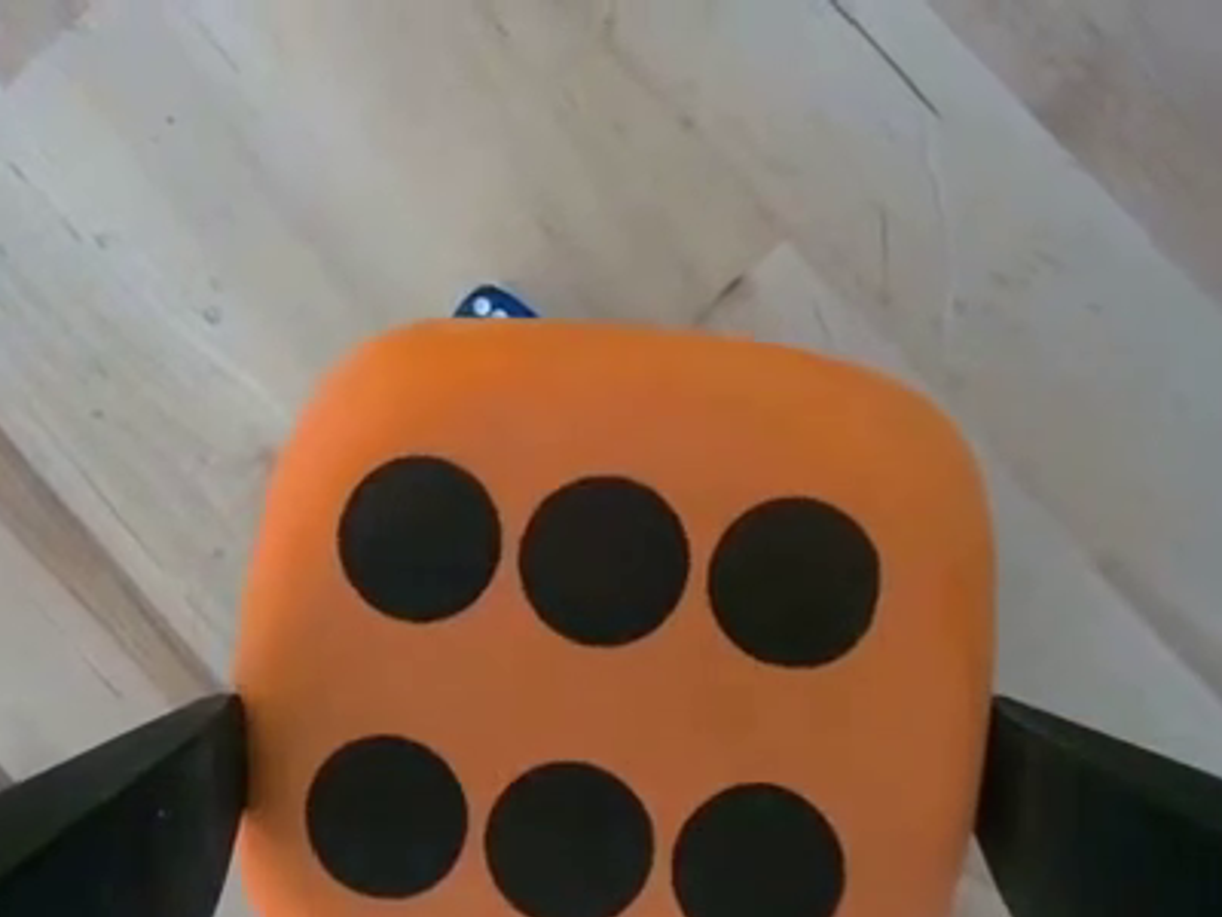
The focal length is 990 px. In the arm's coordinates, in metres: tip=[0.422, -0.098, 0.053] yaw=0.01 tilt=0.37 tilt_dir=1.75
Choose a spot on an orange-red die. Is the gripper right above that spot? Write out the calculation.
Orange-red die: pixel (621, 719)
Spot straight below the gripper: (610, 732)
Offset right in the image ≈ 0.001 m
Offset up in the image ≈ 0.003 m
Image right, in the arm's axes = (cos(yaw), sin(yaw)) = (cos(0.01), sin(0.01)) = (1.000, 0.010)
Image up, in the arm's axes = (-sin(yaw), cos(yaw)) = (-0.010, 1.000)
Move = offset right × image right + offset up × image up = 0.001 × (1.000, 0.010) + 0.003 × (-0.010, 1.000) = (0.001, 0.003) m
New position = tip + move = (0.422, -0.098) + (0.001, 0.003) = (0.423, -0.095) m
Distance to move = √(0.001² + 0.003²) = 0.003 m
Lined up (within 0.02 m)? 0.003 < 0.02, so yes
